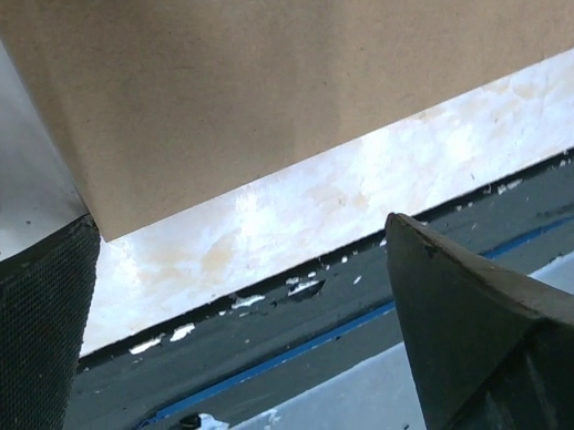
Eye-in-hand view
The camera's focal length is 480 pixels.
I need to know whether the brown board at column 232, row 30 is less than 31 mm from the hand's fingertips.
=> no
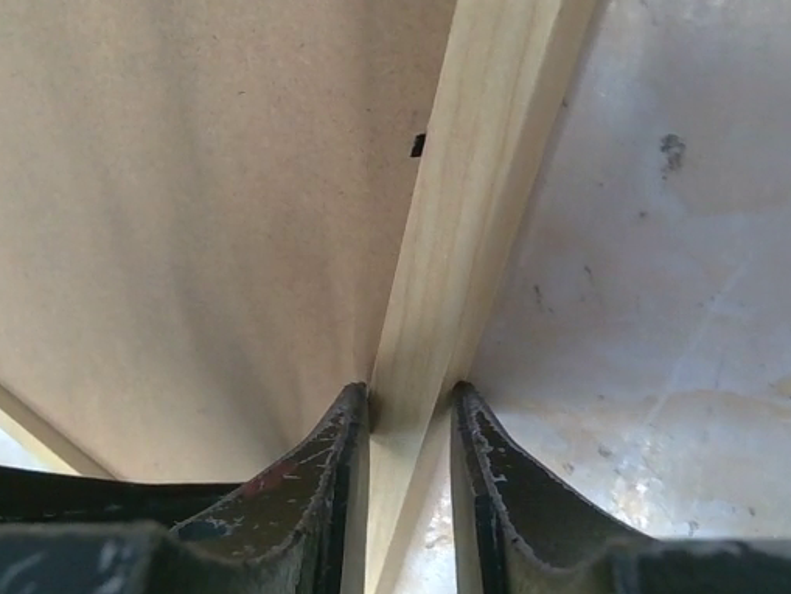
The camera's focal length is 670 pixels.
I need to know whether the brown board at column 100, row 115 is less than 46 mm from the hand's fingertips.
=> no
